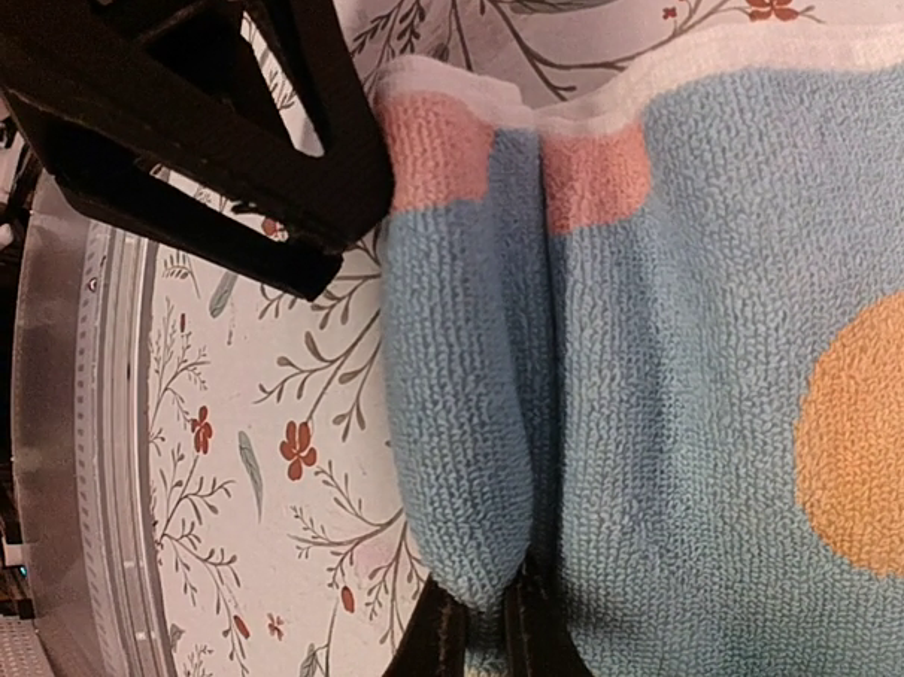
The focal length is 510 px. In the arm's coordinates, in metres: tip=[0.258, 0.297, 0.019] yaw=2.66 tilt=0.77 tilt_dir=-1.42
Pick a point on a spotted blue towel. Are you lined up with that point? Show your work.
Spotted blue towel: pixel (672, 282)
Where the gripper would land, going straight down: (519, 556)
Gap right in the picture ≈ 0.037 m
Gap up in the picture ≈ 0.056 m
Picture right, in the arm's axes = (cos(yaw), sin(yaw)) = (cos(2.66), sin(2.66)) = (-0.886, 0.463)
Picture up, in the arm's axes = (-sin(yaw), cos(yaw)) = (-0.463, -0.886)
Move = gap right · picture right + gap up · picture up = 0.037 · (-0.886, 0.463) + 0.056 · (-0.463, -0.886) = (-0.059, -0.032) m
New position = tip + move = (0.258, 0.297) + (-0.059, -0.032) = (0.199, 0.265) m
Length of the move = √((-0.059)² + (-0.032)²) = 0.067 m
Lined up (within 0.02 m)? 0.067 ≥ 0.02, so no
